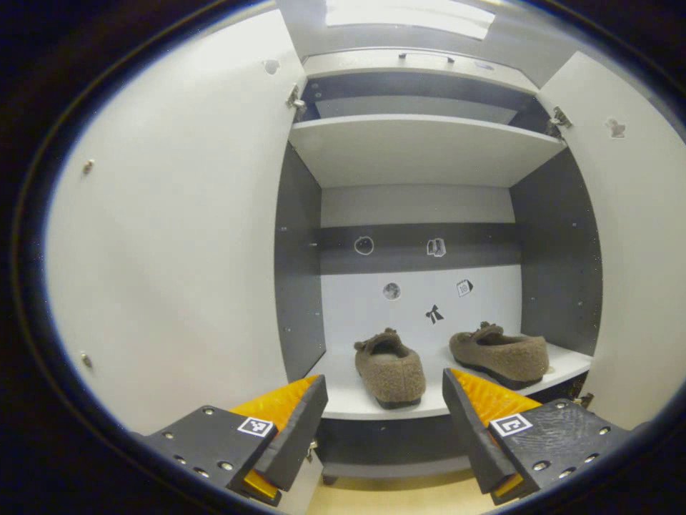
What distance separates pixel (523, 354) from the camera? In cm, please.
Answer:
20.6 centimeters.
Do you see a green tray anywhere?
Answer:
No.
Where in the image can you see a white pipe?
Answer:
I'd need a view that shows the white pipe, and this one doesn't.
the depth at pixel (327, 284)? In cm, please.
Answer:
55.1 centimeters.
